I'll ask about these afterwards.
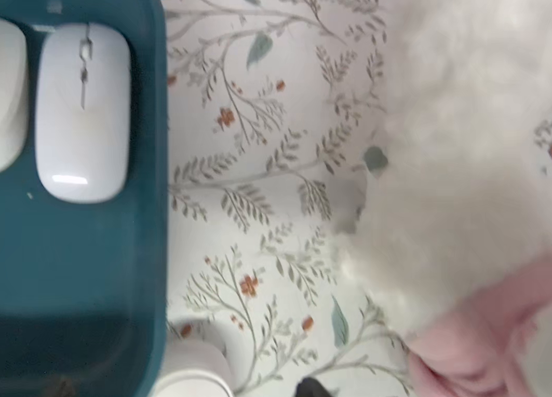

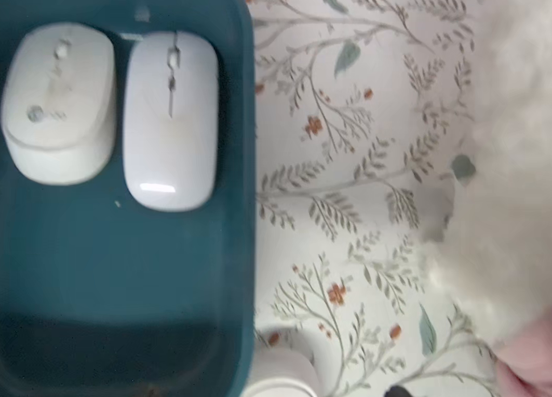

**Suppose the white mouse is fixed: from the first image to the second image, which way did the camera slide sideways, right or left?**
Left.

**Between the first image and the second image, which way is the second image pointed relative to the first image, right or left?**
Left.

